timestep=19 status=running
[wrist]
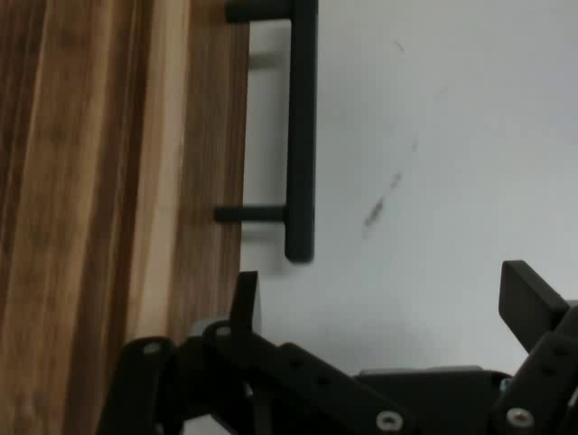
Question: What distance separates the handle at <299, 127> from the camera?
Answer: 302 mm.

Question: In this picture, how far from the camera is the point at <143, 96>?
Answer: 253 mm.

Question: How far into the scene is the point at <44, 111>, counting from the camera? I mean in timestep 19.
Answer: 250 mm.

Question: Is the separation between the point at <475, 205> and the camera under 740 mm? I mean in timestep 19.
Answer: Yep.

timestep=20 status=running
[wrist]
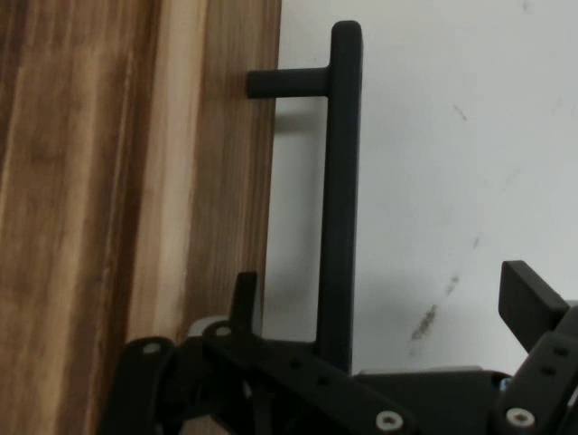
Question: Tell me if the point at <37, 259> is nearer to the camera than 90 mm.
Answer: Nope.

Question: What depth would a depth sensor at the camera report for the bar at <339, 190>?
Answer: 240 mm.

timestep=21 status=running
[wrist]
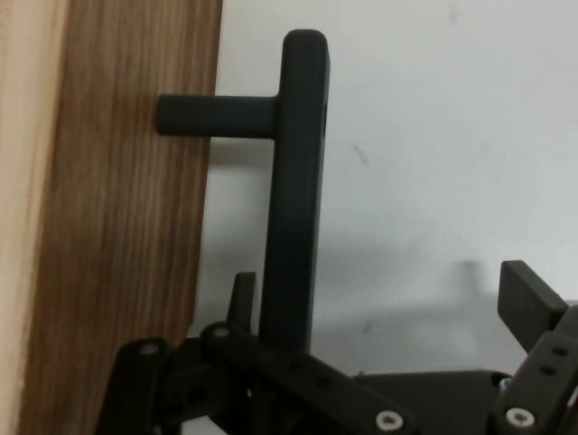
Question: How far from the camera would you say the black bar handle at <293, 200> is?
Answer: 161 mm.

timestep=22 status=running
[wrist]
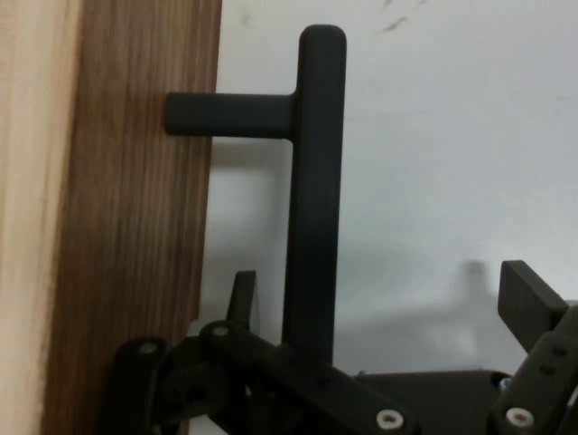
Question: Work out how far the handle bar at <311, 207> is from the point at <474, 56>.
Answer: 108 mm.

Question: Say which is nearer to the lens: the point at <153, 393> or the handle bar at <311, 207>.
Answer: The point at <153, 393>.

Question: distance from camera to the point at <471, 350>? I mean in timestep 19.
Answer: 317 mm.

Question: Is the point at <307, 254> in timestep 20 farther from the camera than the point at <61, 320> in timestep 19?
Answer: Yep.

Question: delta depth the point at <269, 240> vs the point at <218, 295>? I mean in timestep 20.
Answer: 81 mm.

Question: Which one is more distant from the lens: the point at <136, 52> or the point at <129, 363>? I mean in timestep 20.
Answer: The point at <136, 52>.

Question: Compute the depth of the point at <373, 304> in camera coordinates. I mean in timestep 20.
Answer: 290 mm.

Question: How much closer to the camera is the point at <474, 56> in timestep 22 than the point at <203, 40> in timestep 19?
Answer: 66 mm.

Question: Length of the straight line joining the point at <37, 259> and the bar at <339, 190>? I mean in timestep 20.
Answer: 123 mm.

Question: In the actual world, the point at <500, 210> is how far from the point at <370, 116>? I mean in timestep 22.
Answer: 63 mm.

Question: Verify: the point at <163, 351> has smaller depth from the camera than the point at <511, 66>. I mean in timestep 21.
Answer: Yep.

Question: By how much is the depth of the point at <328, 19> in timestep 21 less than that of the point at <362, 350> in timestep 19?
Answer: 92 mm.

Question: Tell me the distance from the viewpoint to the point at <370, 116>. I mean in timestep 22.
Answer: 223 mm.

